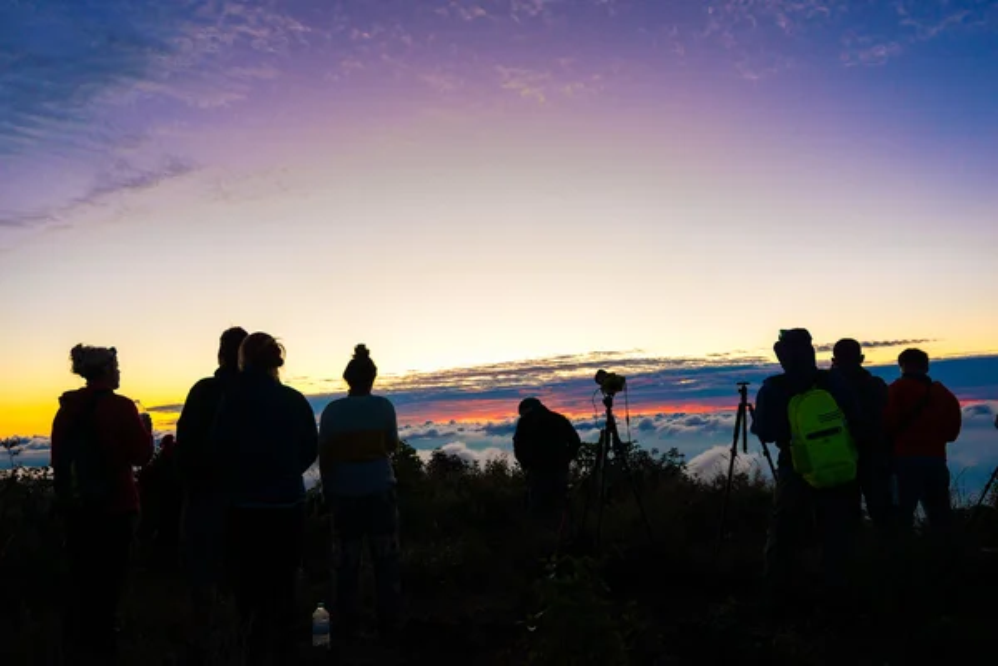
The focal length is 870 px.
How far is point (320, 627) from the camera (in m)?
6.805
